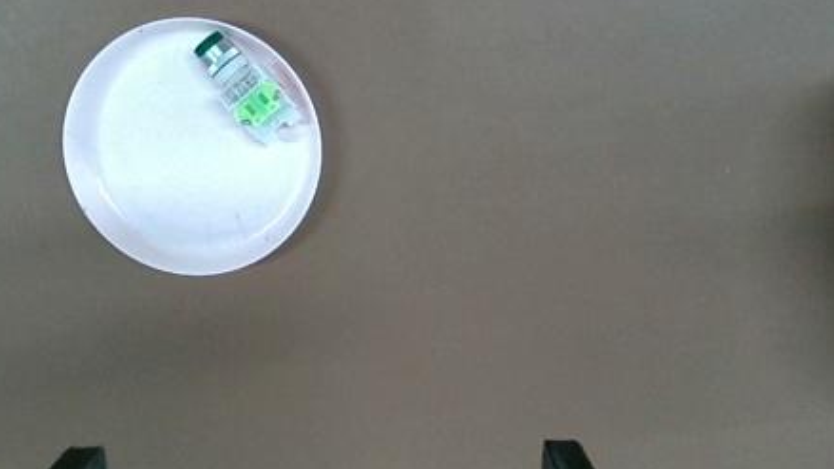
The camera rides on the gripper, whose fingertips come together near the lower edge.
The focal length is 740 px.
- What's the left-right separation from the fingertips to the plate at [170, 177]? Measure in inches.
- In the left-right direction, the plate at [170, 177] is displaced from the claw by 5.6 inches to the left.
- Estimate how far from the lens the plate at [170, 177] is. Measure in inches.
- Relative to the camera, the plate at [170, 177] sits at a depth of 21.4 inches.
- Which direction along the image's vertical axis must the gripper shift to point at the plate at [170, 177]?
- To face the plate at [170, 177] head-on, the arm should shift in its camera frame up.
